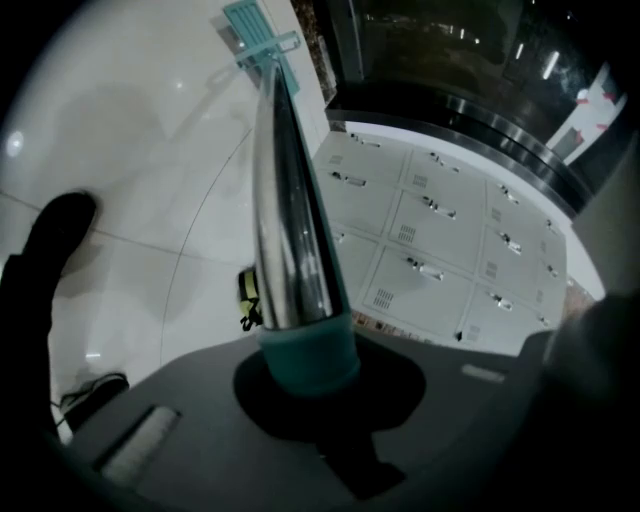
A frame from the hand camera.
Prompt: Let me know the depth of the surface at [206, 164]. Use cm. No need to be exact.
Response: roughly 33 centimeters

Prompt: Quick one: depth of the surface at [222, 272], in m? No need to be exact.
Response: roughly 0.52 meters

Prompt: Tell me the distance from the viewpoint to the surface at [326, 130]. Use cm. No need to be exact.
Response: roughly 75 centimeters

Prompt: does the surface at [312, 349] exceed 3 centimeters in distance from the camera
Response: yes

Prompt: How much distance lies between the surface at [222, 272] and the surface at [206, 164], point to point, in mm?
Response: roughly 382 millimeters

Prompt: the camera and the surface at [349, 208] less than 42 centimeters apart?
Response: no

